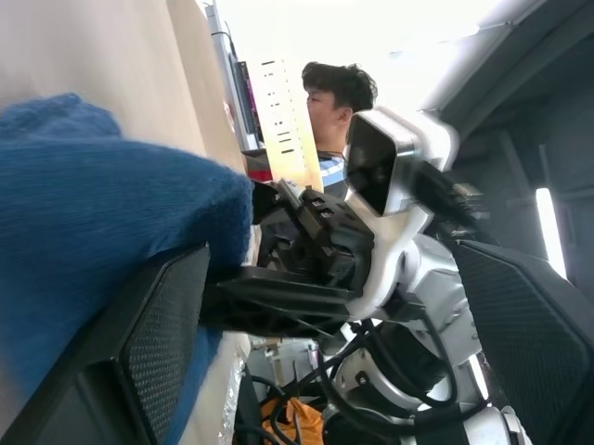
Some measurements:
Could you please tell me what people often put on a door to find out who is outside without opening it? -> A peephole
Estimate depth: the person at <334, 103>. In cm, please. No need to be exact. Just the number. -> 95
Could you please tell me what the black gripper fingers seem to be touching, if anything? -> A blue cloth
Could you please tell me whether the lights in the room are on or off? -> They are on.
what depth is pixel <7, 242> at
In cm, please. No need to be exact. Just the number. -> 7
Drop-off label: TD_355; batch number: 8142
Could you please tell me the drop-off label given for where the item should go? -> The drop-off label is TD_355.
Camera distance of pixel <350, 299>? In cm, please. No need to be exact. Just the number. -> 18
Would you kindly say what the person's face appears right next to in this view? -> The person's face appears next to a pale yellow strip with dark slots.
